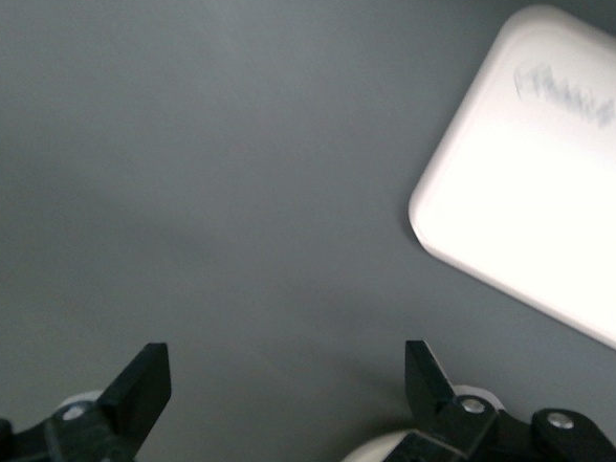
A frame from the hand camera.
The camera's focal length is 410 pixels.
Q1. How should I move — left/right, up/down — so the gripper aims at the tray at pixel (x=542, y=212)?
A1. 8 inches right, 2 inches up

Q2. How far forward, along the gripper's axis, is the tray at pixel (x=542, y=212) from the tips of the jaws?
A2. approximately 8 inches

